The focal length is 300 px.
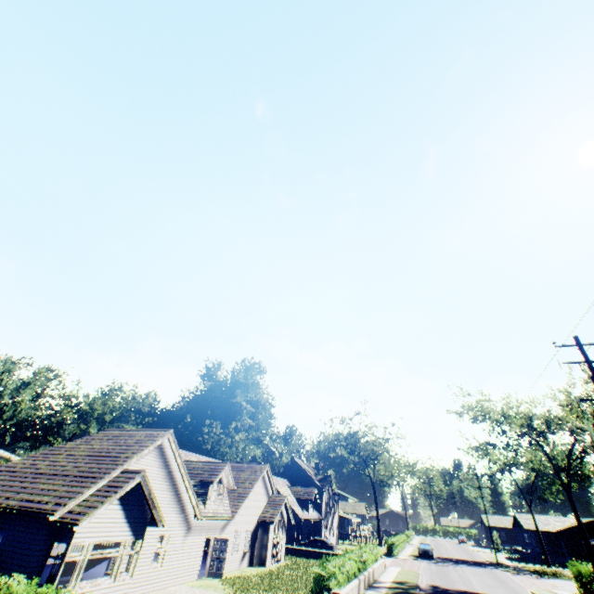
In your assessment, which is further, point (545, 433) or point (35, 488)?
point (545, 433)

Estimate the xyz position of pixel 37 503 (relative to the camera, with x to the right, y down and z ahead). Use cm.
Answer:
(-1150, 916, 1317)

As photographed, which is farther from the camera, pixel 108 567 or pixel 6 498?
pixel 108 567

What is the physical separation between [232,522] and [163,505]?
871cm

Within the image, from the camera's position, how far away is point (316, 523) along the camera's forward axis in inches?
1737

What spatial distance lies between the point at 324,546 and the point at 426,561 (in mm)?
13834

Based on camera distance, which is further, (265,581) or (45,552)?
(265,581)

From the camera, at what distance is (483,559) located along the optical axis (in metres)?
47.0

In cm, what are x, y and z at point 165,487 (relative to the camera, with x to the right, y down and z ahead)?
(-813, 1180, 1838)

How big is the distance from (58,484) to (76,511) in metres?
2.77

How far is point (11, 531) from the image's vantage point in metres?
12.8

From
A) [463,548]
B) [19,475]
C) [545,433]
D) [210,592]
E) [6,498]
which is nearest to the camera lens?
[6,498]

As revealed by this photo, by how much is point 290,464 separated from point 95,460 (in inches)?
1577

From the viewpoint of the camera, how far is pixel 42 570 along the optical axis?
1201 centimetres

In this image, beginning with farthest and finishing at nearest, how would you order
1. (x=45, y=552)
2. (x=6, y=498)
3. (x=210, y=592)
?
(x=210, y=592) > (x=6, y=498) > (x=45, y=552)

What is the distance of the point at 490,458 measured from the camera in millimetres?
53000

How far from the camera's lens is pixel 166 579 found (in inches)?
690

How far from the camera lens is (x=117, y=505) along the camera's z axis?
14195mm

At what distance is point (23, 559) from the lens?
11.9 meters

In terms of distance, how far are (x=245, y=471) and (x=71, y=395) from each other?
47335 millimetres

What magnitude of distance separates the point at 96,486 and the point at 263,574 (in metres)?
16.6

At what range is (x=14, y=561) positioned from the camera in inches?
472

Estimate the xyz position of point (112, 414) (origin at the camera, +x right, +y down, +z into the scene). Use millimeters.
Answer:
(-42763, 27252, 68938)
